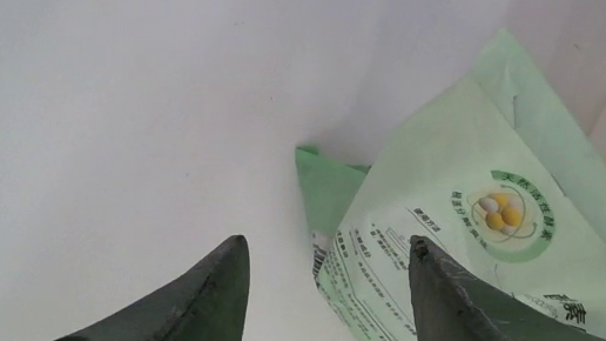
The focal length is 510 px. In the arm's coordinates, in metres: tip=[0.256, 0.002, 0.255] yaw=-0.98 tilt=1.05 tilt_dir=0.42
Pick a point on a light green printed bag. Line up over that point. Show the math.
Light green printed bag: at (487, 180)
Going straight down, the gripper lands at: (238, 257)
Offset right in the image: about 0.085 m
Offset up in the image: about 0.031 m
Image right, in the arm's axes = (cos(yaw), sin(yaw)) = (cos(-0.98), sin(-0.98)) = (0.557, -0.830)
Image up, in the arm's axes = (-sin(yaw), cos(yaw)) = (0.830, 0.557)
Move = offset right * image right + offset up * image up = 0.085 * (0.557, -0.830) + 0.031 * (0.830, 0.557) = (0.073, -0.053) m
New position = tip + move = (0.256, 0.002) + (0.073, -0.053) = (0.329, -0.051) m
Distance to move = sqrt(0.073^2 + (-0.053)^2) = 0.090 m
Lined up to begin with (within 0.02 m)? 0.090 >= 0.02, so no
